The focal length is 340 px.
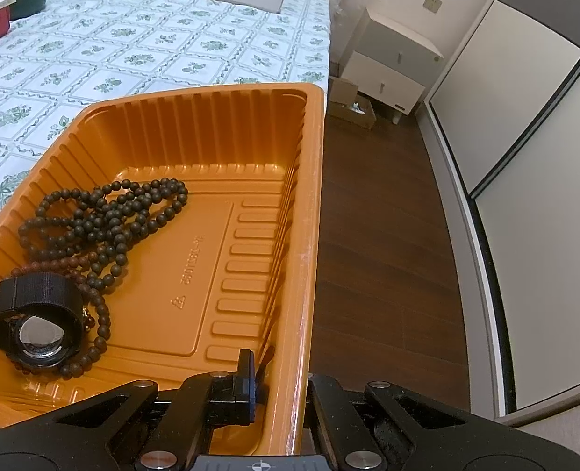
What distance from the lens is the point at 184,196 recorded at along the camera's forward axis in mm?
251

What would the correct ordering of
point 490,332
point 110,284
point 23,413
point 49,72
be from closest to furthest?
1. point 23,413
2. point 110,284
3. point 49,72
4. point 490,332

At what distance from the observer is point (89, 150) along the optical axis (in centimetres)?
25.1

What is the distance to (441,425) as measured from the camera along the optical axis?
0.06 metres

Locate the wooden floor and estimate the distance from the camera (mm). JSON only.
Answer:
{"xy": [378, 233], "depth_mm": 1153}

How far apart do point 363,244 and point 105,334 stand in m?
0.98

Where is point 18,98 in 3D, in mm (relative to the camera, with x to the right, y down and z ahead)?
(-325, -183, 310)

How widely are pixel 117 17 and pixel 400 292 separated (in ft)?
3.38

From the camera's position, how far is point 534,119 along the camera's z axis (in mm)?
965

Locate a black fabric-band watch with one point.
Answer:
(37, 322)

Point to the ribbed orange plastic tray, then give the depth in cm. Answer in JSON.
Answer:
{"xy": [191, 116], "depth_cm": 26.2}

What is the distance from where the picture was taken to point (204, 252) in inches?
8.63

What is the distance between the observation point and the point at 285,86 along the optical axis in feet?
0.81

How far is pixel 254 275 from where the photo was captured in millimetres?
206

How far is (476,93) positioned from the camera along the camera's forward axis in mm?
1372

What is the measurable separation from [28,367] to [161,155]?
0.20 meters

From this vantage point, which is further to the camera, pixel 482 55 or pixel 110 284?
pixel 482 55

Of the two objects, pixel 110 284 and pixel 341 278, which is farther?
pixel 341 278

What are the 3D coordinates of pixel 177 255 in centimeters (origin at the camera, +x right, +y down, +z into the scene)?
(-7.3, 1.2, 21.9)

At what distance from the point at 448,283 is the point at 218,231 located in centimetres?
110.0
